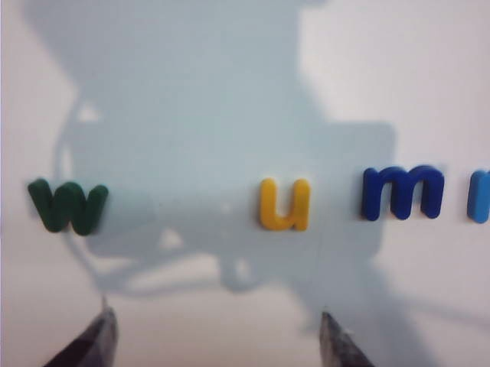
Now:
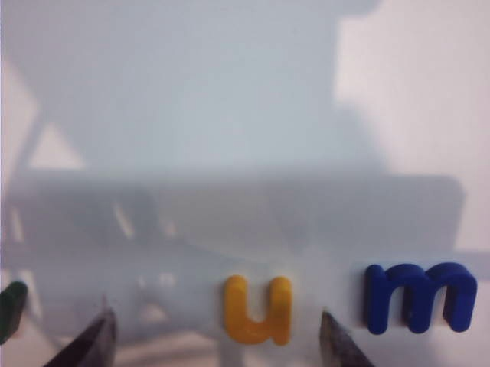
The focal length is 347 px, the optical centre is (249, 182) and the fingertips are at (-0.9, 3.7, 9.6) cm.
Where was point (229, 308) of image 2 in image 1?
[263, 203]
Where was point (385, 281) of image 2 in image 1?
[378, 179]
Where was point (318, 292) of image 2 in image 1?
[326, 191]
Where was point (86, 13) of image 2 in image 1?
out of view
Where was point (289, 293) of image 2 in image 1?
[308, 189]
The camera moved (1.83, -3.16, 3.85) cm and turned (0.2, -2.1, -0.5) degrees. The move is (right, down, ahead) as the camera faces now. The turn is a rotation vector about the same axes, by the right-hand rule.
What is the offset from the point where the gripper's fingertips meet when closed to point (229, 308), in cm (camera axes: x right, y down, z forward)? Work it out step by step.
In image 1: (263, 203)
Lens distortion: small
With the camera's turn undone = (263, 203) rotated by (-0.2, 2.1, 0.5) degrees = (276, 204)
Parallax in y = 204 - 308 = -104 px
Pixels from centre = 204 - 182 = 22 px
Depth = (focal length * move down - pixels from centre * move ahead) / parallax = (347 * (-3.16) - 22 * 3.85) / (-104) = (-1096.52 - 84.7) / (-104) = -1181.22 / (-104) = 11.4 cm
Right of the camera = (x - centre x) * depth / focal length = (229 - 249) * 11.4 / 347 = -0.7 cm
Down from the camera = (y - centre y) * depth / focal length = (308 - 182) * 11.4 / 347 = 4.1 cm
From the fingertips = (right, down, depth) - fingertips = (-0.7, 4.1, 11.4) - (-0.9, 3.7, 9.6) = (0.2, 0.4, 1.8) cm
Between the fingers? maybe
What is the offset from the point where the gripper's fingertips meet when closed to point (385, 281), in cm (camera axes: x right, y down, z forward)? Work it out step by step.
In image 1: (378, 179)
Lens distortion: small
With the camera's turn undone = (378, 179) rotated by (-0.2, 2.1, 0.5) degrees = (393, 181)
Parallax in y = 181 - 281 = -100 px
Pixels from centre = 181 - 182 = -1 px
Depth = (focal length * move down - pixels from centre * move ahead) / parallax = (347 * (-3.16) - (-1) * 3.85) / (-100) = (-1096.52 - (-3.85)) / (-100) = -1092.67 / (-100) = 10.9 cm
Right of the camera = (x - centre x) * depth / focal length = (385 - 249) * 10.9 / 347 = 4.3 cm
Down from the camera = (y - centre y) * depth / focal length = (281 - 182) * 10.9 / 347 = 3.1 cm
From the fingertips = (right, down, depth) - fingertips = (4.3, 3.1, 10.9) - (-0.9, 3.7, 9.6) = (5.2, -0.6, 1.3) cm
Between the fingers? no
